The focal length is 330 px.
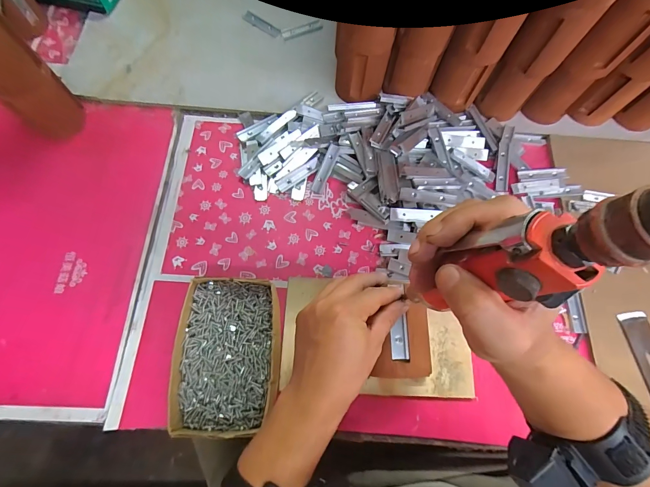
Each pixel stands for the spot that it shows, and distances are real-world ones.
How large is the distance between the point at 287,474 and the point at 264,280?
0.203 metres

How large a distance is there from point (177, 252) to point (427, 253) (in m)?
0.372

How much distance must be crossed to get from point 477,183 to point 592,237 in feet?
1.353

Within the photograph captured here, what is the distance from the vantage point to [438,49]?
17.87 inches

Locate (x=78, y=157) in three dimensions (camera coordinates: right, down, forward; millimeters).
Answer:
(-385, -134, 510)

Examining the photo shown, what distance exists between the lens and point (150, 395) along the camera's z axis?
0.404 metres

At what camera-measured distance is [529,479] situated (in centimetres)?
22.5

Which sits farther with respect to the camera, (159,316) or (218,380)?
(159,316)

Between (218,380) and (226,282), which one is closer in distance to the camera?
(218,380)

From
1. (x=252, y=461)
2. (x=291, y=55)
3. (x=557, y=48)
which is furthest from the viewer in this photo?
(x=291, y=55)

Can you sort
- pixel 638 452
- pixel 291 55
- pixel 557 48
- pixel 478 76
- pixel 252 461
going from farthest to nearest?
1. pixel 291 55
2. pixel 478 76
3. pixel 557 48
4. pixel 252 461
5. pixel 638 452

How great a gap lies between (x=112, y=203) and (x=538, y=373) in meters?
0.554

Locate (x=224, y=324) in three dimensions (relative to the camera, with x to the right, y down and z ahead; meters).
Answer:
(-0.125, 0.100, 0.402)

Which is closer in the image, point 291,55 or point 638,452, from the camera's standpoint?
point 638,452

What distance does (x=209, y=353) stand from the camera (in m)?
0.387

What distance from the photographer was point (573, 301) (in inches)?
17.92

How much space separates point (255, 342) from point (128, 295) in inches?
7.51

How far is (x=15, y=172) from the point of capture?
0.486m

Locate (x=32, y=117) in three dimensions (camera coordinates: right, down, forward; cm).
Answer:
(-41.1, -17.8, 45.8)

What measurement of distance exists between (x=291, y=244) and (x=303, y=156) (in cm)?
13.8

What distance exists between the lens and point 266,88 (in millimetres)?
574

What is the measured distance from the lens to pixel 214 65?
56.8cm

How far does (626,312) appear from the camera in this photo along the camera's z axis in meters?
0.448
